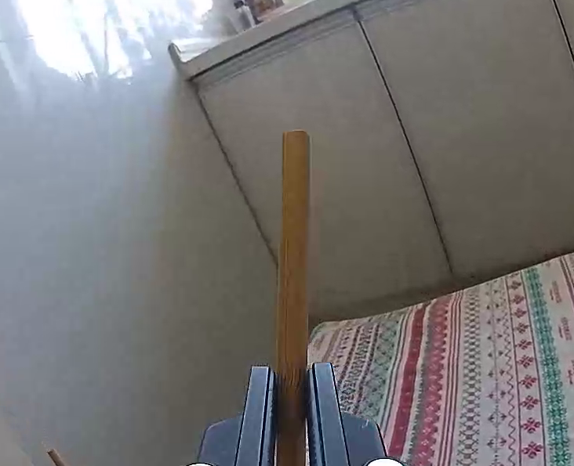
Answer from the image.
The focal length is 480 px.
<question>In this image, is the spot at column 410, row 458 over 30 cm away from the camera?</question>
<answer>Yes.</answer>
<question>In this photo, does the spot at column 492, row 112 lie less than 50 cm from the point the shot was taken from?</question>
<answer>No.</answer>
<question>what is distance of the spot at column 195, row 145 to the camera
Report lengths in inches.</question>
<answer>40.4 in.</answer>
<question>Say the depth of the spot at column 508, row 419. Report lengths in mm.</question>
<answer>378 mm.</answer>
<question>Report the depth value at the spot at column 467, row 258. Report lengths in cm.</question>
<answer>106.4 cm.</answer>
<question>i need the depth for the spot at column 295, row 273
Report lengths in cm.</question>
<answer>12.1 cm.</answer>
